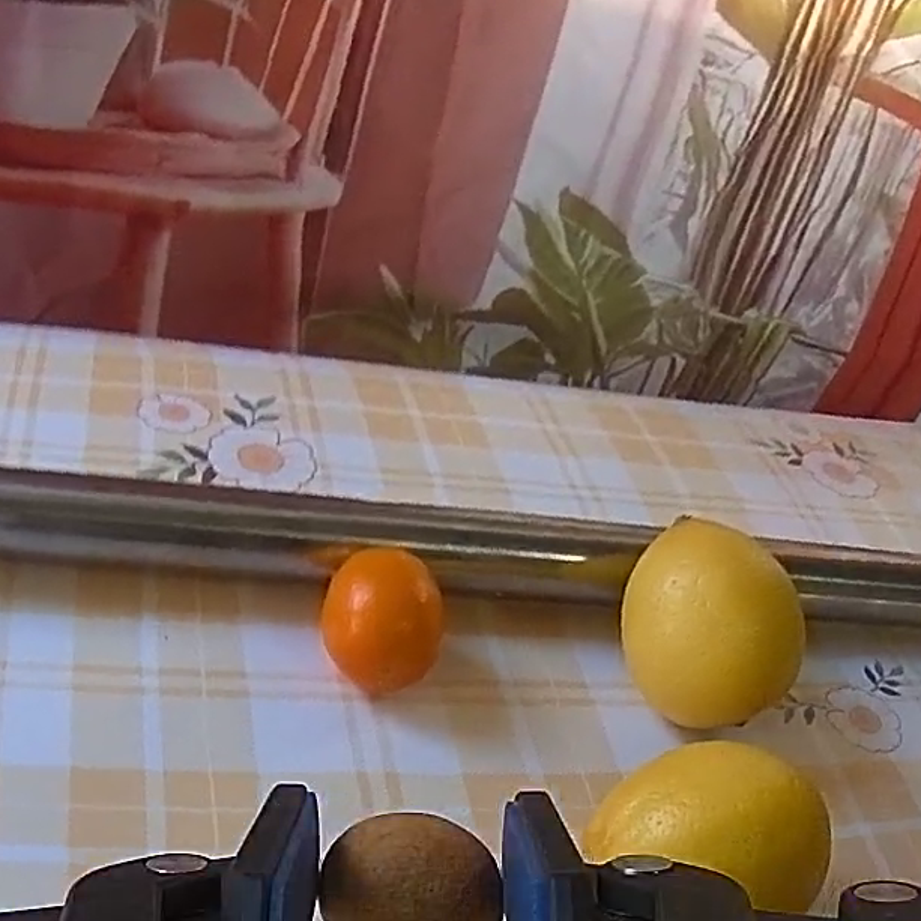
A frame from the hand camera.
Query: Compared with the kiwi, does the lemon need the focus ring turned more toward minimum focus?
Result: no
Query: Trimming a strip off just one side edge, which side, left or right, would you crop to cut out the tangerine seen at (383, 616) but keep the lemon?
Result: left
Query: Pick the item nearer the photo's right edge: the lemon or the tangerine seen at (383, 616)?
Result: the lemon
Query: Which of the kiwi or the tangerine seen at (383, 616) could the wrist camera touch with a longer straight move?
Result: the tangerine
